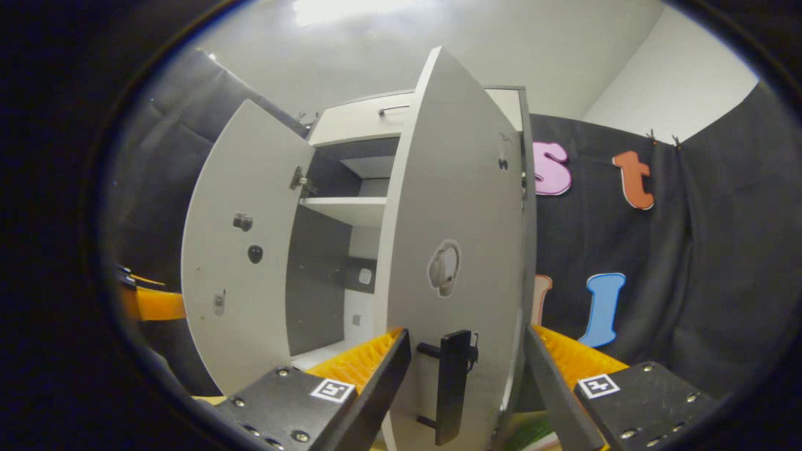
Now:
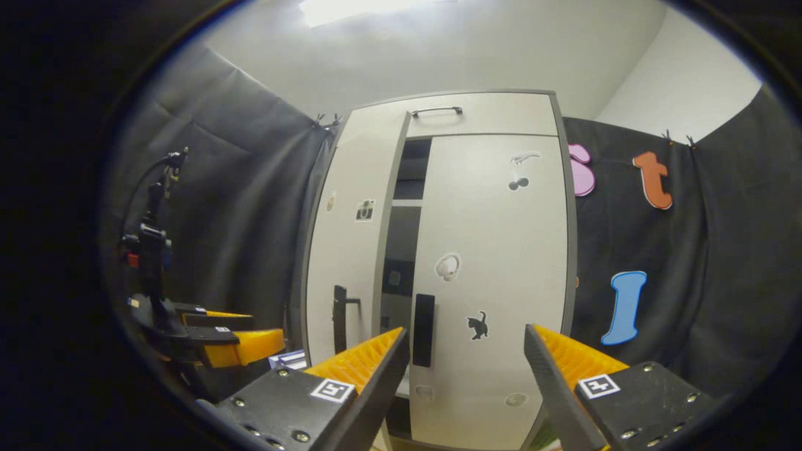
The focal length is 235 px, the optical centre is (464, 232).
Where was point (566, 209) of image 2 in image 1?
[524, 207]
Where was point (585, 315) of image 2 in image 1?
[558, 318]
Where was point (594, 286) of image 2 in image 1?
[569, 288]
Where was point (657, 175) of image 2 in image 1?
[638, 174]
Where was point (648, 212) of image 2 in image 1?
[627, 212]
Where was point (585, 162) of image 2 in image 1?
[562, 161]
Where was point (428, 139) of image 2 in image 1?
[396, 136]
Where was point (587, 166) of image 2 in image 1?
[563, 165]
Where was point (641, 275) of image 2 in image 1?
[619, 277]
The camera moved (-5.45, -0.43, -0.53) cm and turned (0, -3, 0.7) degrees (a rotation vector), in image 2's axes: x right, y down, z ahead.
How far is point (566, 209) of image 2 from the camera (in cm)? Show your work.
Match in image 1: (524, 207)
Lens distortion: too large to triangulate
Estimated depth ≈ 37.1 cm
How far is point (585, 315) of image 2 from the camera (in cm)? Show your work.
Match in image 1: (558, 318)
Lens distortion: too large to triangulate
Estimated depth ≈ 69.3 cm
